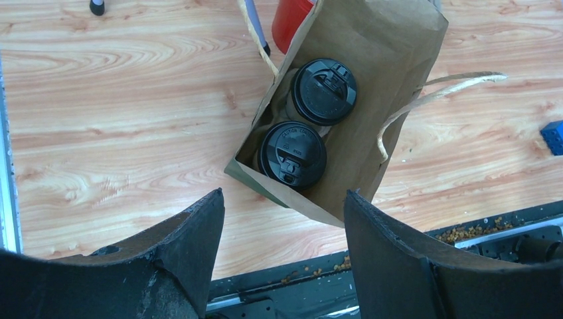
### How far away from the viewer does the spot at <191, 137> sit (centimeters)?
46.4

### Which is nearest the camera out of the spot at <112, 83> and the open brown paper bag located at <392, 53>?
open brown paper bag located at <392, 53>

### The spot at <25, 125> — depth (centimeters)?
41.7

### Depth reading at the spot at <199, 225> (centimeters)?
10.3

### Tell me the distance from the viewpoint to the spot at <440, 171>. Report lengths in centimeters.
55.3

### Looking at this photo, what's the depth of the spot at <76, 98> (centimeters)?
43.4

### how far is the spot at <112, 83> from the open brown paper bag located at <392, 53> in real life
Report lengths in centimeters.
41.1

